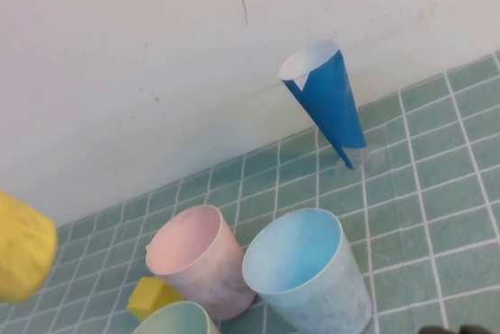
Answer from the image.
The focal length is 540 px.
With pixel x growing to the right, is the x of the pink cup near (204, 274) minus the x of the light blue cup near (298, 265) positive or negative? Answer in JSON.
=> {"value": "negative"}
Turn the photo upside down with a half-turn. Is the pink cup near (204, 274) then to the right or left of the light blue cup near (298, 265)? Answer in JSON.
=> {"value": "right"}
